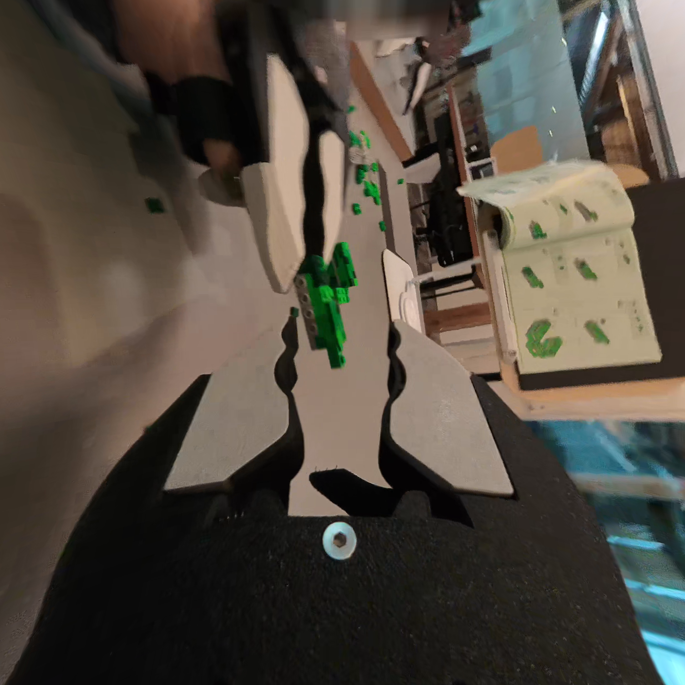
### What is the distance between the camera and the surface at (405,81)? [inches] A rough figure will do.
Roughly 25 in

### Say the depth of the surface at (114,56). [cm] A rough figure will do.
Roughly 14 cm

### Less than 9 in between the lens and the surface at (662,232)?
No

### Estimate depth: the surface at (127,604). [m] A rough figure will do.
Roughly 0.04 m

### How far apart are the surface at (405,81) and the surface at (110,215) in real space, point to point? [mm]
Roughly 736 mm

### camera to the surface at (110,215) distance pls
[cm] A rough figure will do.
Roughly 15 cm

